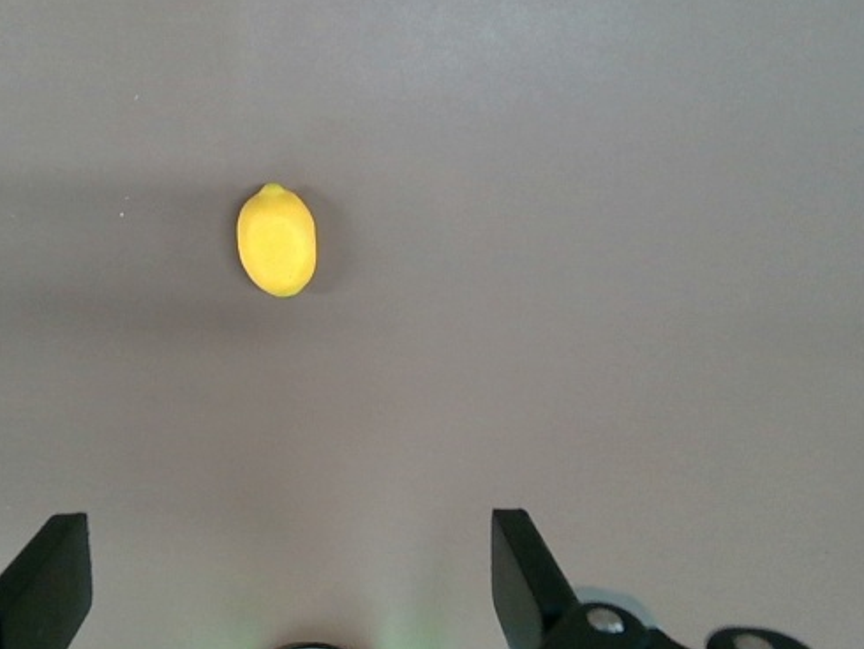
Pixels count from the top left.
<question>If the end effector wanted to touch the lemon near (x=274, y=219), how should it shift along each of its own axes in cm?</question>
<answer>left 3.3 centimetres, up 5.9 centimetres, forward 37.0 centimetres</answer>
